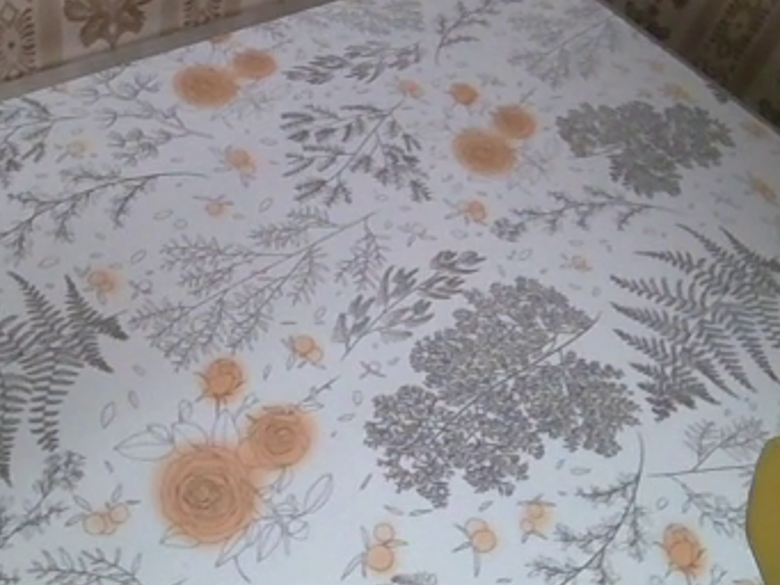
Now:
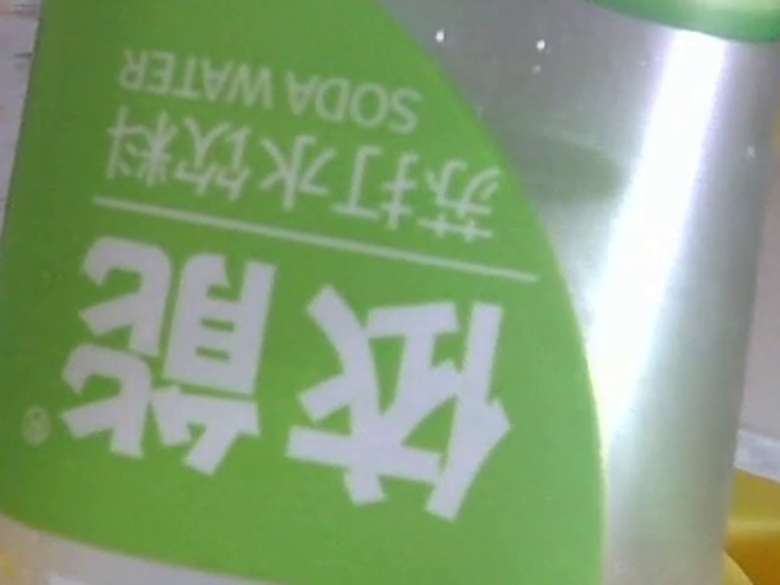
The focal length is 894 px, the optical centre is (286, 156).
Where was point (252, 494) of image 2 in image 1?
out of view
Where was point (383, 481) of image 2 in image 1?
out of view
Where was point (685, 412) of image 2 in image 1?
out of view
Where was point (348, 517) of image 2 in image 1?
out of view
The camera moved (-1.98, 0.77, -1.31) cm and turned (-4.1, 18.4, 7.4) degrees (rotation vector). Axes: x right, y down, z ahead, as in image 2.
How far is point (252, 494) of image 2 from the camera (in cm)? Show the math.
Same point in image 1: out of view, so can't triangulate
Estimated depth: about 5.5 cm
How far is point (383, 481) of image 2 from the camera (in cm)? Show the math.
Same point in image 1: out of view, so can't triangulate
Estimated depth: about 5.5 cm
